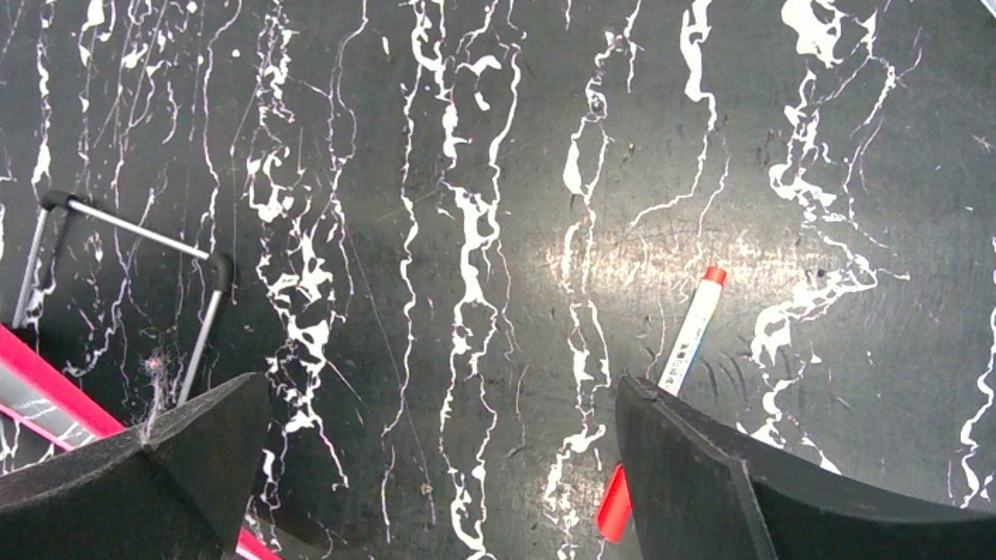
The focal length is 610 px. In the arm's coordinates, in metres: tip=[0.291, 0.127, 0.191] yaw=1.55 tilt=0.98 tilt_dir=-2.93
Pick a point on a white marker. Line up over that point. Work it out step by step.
White marker: pixel (708, 292)
Where the gripper would land: (560, 370)
Error right in the image ≈ 0.072 m
Error up in the image ≈ 0.038 m
Image right, in the arm's axes = (cos(yaw), sin(yaw)) = (cos(1.55), sin(1.55)) = (0.021, 1.000)
Image up, in the arm's axes = (-sin(yaw), cos(yaw)) = (-1.000, 0.021)
Move = error right × image right + error up × image up = 0.072 × (0.021, 1.000) + 0.038 × (-1.000, 0.021) = (-0.036, 0.073) m
New position = tip + move = (0.291, 0.127) + (-0.036, 0.073) = (0.255, 0.200) m
Distance to move = √((-0.036)² + 0.073²) = 0.081 m
Lined up to begin with (within 0.02 m)? 0.081 ≥ 0.02, so no
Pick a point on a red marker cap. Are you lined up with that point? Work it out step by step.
Red marker cap: pixel (612, 515)
Where the gripper would land: (560, 370)
Error right in the image ≈ 0.025 m
Error up in the image ≈ -0.069 m
Image right, in the arm's axes = (cos(yaw), sin(yaw)) = (cos(1.55), sin(1.55)) = (0.021, 1.000)
Image up, in the arm's axes = (-sin(yaw), cos(yaw)) = (-1.000, 0.021)
Move = error right × image right + error up × image up = 0.025 × (0.021, 1.000) + (-0.069) × (-1.000, 0.021) = (0.070, 0.024) m
New position = tip + move = (0.291, 0.127) + (0.070, 0.024) = (0.361, 0.151) m
Distance to move = √(0.070² + 0.024²) = 0.074 m
Lined up (within 0.02 m)? 0.074 ≥ 0.02, so no
